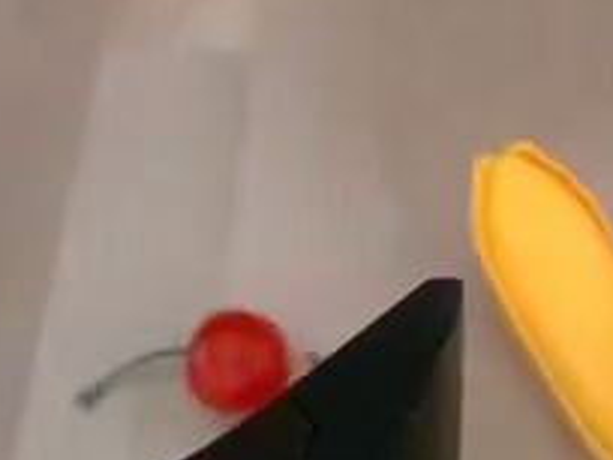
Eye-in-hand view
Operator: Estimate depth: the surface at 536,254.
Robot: 22.8 centimeters
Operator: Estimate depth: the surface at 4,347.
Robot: 27.2 centimeters
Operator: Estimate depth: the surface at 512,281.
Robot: 23.0 centimeters
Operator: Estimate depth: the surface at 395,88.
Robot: 29.1 centimeters
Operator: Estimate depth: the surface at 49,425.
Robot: 26.0 centimeters
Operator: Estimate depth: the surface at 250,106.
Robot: 29.5 centimeters
